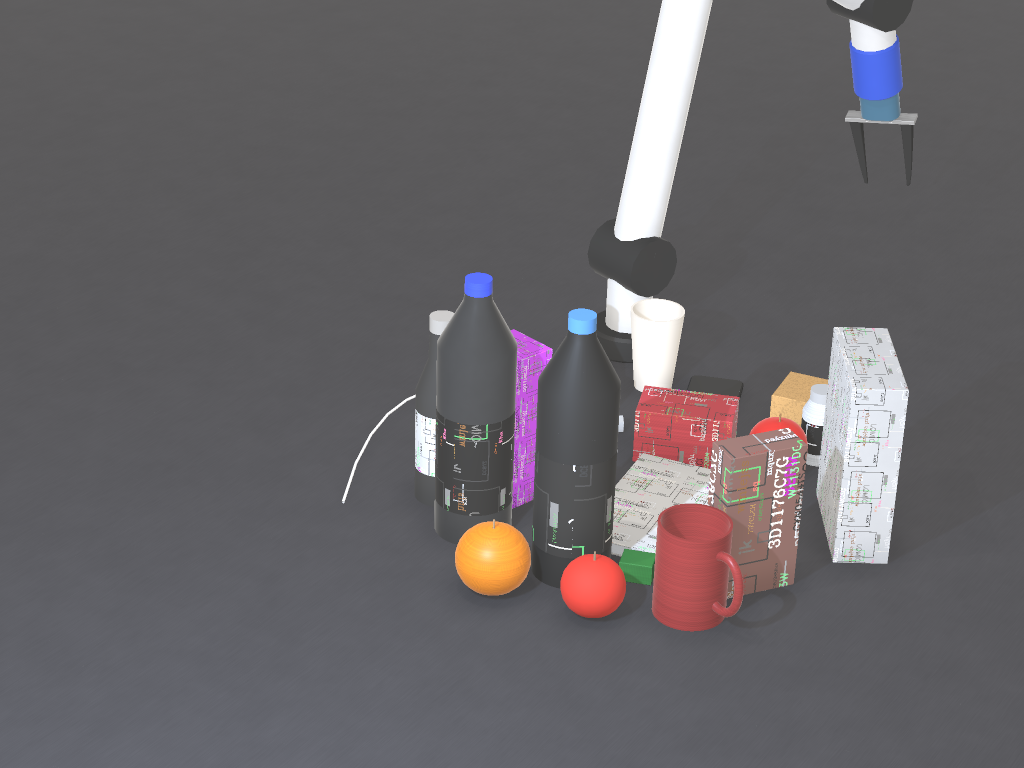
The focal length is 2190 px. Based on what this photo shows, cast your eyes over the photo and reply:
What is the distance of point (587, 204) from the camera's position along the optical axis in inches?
132.36

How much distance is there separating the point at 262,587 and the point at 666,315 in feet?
2.332

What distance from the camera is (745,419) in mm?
2750

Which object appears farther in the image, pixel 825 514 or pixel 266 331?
pixel 266 331

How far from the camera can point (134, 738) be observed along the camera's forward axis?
6.972 ft

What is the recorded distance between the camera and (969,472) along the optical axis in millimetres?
2644

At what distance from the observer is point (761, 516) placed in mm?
2345

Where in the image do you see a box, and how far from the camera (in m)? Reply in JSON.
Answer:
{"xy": [761, 504], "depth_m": 2.338}

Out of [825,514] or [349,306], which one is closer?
[825,514]

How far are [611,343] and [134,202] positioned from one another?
86.3 centimetres

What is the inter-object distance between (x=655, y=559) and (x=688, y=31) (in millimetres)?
751

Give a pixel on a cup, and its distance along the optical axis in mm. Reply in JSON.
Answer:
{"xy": [655, 341], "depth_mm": 2761}

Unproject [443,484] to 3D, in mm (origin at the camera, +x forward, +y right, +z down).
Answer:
(2441, -76, 112)

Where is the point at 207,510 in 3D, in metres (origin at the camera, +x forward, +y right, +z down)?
(2.513, -0.350, 0.145)

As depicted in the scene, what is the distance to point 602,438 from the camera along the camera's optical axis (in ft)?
7.575

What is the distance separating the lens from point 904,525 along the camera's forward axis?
252.8cm

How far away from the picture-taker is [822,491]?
8.332ft

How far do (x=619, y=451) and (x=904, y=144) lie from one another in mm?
721

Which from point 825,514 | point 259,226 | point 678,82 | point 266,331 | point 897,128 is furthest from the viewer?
point 897,128
